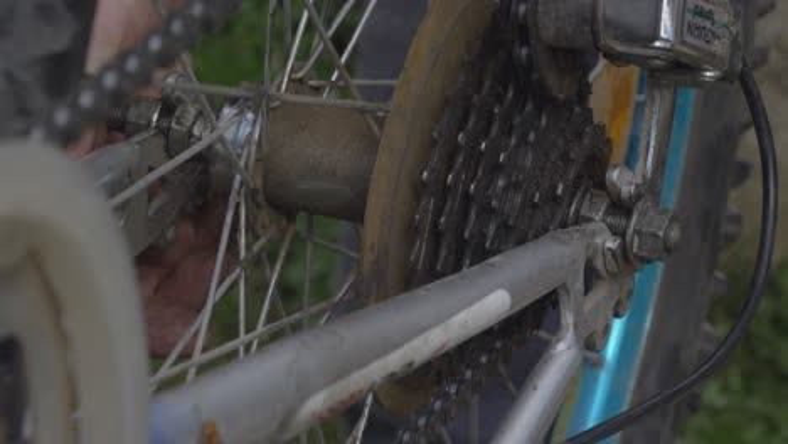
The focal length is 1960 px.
When the point at (x=85, y=200) and the hex nut located at (x=652, y=232) are compared by camera distance, the farther is the hex nut located at (x=652, y=232).
As for the point at (x=179, y=261) and the point at (x=502, y=271), the farther away is the point at (x=179, y=261).
The point at (x=179, y=261) lies at a distance from the hex nut located at (x=652, y=232) of about 153 millimeters.
The camera's distance to the point at (x=603, y=367) comes out to 710 millimeters.
The actual distance between the point at (x=603, y=367) and the point at (x=502, y=271) is close to 228 millimeters.
